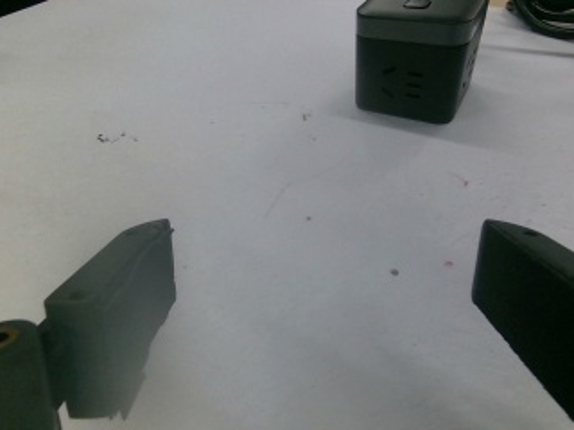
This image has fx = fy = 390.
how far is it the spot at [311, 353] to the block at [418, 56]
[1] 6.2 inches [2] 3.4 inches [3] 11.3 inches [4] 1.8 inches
1
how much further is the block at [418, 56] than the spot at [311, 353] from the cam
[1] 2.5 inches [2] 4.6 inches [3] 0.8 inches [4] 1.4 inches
1
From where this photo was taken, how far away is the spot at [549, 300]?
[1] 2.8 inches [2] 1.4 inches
1
